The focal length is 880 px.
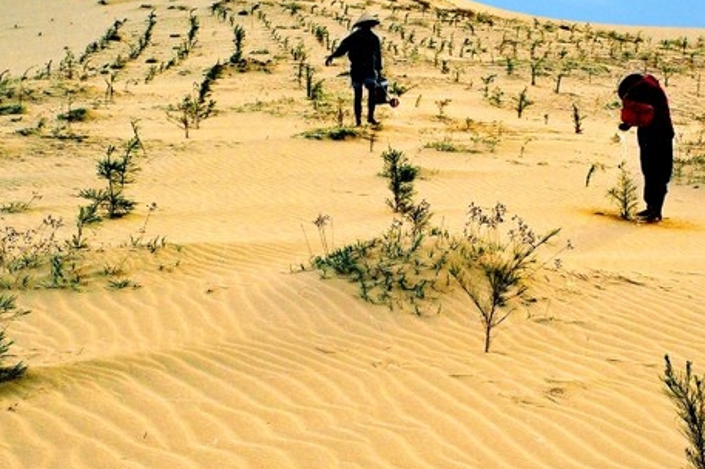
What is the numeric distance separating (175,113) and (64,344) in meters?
10.4

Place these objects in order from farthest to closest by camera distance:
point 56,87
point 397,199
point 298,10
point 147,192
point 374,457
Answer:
point 298,10, point 56,87, point 147,192, point 397,199, point 374,457

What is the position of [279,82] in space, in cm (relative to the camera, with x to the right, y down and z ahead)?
(-152, -320, 1867)

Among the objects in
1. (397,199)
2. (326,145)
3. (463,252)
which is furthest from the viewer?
(326,145)

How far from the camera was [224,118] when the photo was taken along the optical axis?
51.7 ft

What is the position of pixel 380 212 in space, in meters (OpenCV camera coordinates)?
(0.32, -0.25, 10.03)

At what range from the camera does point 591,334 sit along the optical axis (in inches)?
246

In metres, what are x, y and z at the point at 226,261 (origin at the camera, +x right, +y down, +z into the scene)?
(-1.13, 0.24, 7.94)

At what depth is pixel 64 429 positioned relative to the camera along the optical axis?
4.69m

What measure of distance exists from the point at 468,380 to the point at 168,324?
7.49ft

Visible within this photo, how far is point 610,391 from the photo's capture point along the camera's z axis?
531 centimetres

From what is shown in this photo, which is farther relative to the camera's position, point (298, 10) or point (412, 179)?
point (298, 10)

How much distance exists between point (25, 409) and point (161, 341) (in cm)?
124

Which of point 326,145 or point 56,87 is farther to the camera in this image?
point 56,87

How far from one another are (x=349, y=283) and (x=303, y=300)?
16.5 inches

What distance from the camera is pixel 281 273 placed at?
7363 millimetres

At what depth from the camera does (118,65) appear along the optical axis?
20434 mm

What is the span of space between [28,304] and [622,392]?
4336 millimetres

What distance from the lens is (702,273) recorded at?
306 inches

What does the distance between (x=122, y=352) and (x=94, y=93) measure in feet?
41.6

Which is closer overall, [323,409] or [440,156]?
[323,409]

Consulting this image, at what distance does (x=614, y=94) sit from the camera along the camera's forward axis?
61.0ft

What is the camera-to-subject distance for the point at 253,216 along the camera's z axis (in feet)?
33.2
